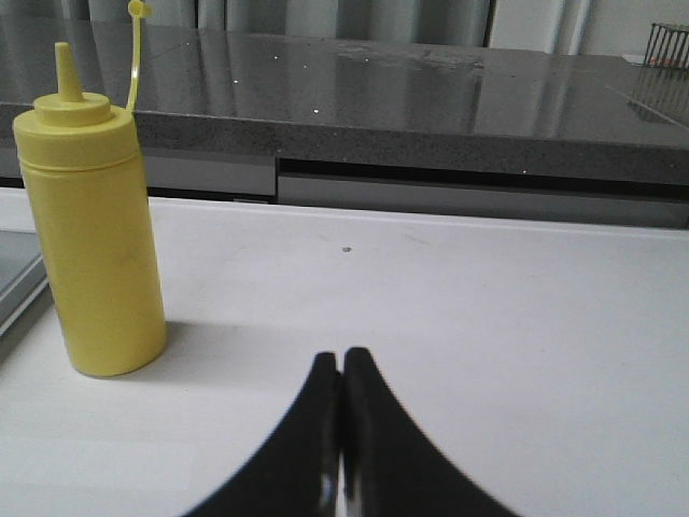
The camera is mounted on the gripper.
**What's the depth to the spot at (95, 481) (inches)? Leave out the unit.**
11.1

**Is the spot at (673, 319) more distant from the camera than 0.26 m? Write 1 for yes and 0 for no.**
1

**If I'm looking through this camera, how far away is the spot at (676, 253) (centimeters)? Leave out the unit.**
54.0

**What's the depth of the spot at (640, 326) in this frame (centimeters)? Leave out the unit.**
42.7

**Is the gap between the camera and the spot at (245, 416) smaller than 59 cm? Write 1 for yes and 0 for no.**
1

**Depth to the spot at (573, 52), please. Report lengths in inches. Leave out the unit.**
41.8

